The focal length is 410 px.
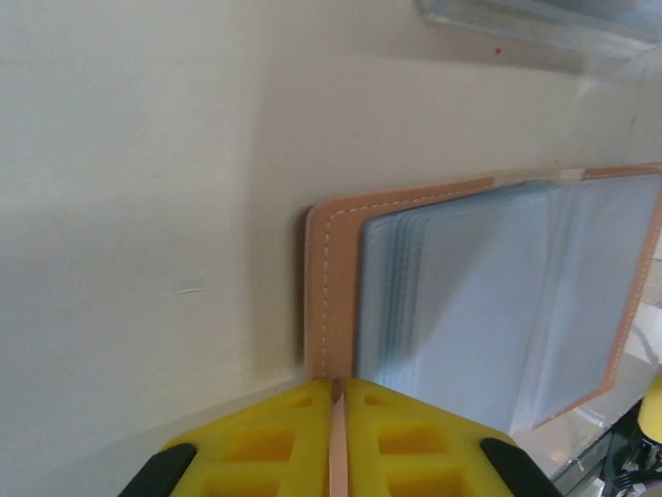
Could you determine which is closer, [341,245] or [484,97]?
[341,245]

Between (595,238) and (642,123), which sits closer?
(595,238)

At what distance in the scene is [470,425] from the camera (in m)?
0.07

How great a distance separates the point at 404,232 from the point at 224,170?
38 millimetres

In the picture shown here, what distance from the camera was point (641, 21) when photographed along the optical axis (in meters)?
0.13

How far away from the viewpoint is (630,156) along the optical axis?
0.530ft

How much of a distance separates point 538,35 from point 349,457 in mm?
112

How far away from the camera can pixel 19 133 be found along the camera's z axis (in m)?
0.05

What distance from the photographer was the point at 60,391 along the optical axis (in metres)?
0.07

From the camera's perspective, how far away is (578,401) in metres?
0.17

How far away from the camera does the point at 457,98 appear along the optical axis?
0.318 feet

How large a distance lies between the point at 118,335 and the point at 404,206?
0.06 meters

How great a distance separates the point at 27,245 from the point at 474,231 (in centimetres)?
8.5

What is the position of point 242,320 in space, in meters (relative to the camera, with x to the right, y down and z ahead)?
(-0.018, 0.014, 0.081)

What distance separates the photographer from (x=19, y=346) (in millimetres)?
60

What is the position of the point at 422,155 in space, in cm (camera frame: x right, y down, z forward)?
(2.1, -2.2, 9.6)

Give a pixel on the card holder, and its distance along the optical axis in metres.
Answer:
[476,290], 0.102 metres

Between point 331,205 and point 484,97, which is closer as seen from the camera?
point 331,205
